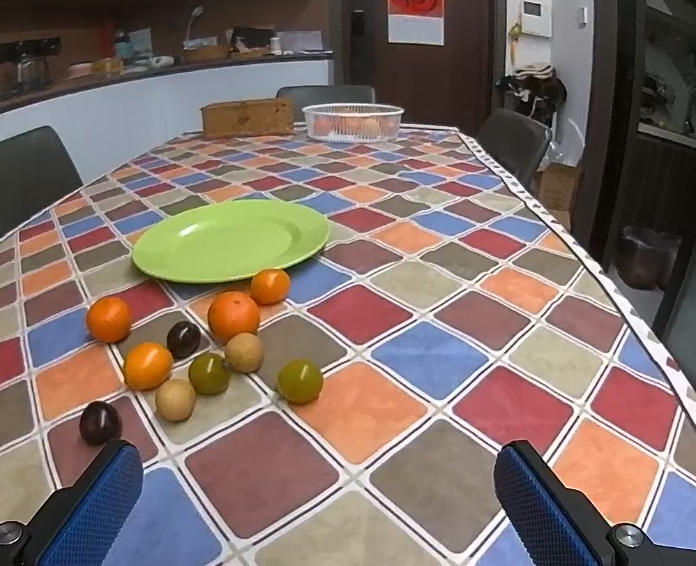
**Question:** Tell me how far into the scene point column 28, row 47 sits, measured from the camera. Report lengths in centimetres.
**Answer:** 134.0

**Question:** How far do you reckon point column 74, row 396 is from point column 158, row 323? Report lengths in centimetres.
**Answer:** 10.1

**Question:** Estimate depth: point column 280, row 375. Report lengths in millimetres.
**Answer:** 266

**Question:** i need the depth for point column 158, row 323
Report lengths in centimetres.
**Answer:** 34.1

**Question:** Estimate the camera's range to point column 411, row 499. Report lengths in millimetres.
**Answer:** 205

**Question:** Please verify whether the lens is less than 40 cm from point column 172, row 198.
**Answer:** No

